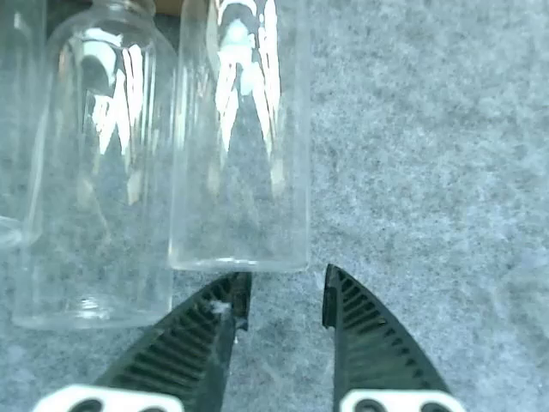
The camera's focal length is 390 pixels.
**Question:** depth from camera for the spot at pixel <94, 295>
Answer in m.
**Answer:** 0.134 meters

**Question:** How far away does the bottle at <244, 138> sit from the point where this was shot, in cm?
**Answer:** 14.3 centimeters

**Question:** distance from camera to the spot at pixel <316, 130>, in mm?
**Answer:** 143 millimeters

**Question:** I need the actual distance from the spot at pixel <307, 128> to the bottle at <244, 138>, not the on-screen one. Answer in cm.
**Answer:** 2.4 centimeters

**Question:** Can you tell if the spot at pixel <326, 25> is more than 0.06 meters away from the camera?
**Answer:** Yes

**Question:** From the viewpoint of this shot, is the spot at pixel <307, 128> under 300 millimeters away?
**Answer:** Yes

